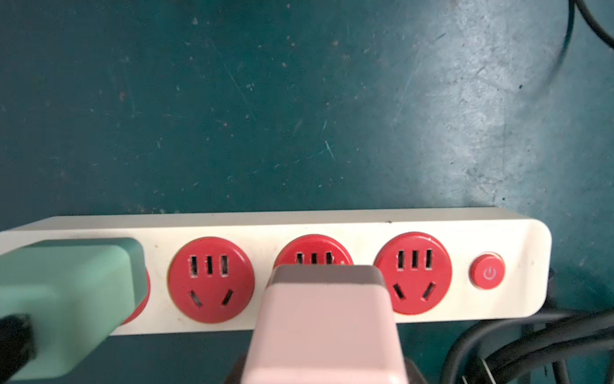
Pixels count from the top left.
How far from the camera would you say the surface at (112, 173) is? around 15 cm
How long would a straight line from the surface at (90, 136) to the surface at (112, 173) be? around 2 cm
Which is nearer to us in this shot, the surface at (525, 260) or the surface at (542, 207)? the surface at (525, 260)
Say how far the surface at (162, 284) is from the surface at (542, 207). around 20 cm
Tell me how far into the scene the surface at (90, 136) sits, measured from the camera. around 15 cm
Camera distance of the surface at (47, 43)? around 15 cm
